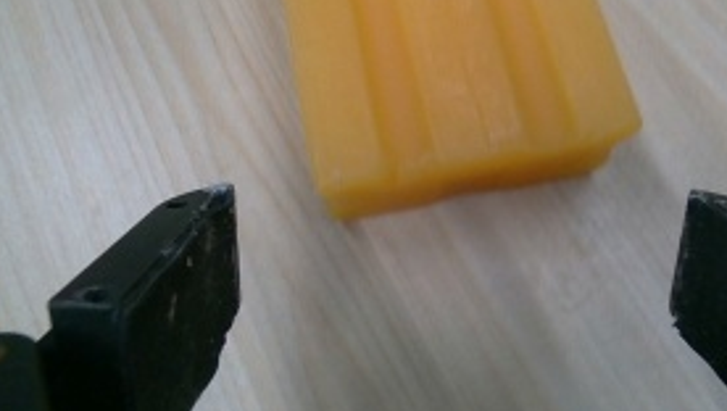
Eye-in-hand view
Question: Which is farther out, the spot at pixel (117, 67) or the spot at pixel (288, 349)?
Answer: the spot at pixel (117, 67)

Question: What depth would a depth sensor at the camera report for the spot at pixel (183, 156)?
Answer: 15.6 cm

Question: Check whether the distance from the camera to the spot at pixel (543, 338) exceeds 8 cm.
Answer: yes

Question: What's the depth of the spot at pixel (691, 67) in this frame?
Answer: 15.1 cm

Question: Range to the spot at pixel (156, 183)?
Answer: 15.5 cm

Question: Report the depth value at the spot at pixel (96, 193).
Answer: 15.5 cm

Question: how far between the spot at pixel (691, 67) and the spot at pixel (543, 338)
Answer: 8.6 cm

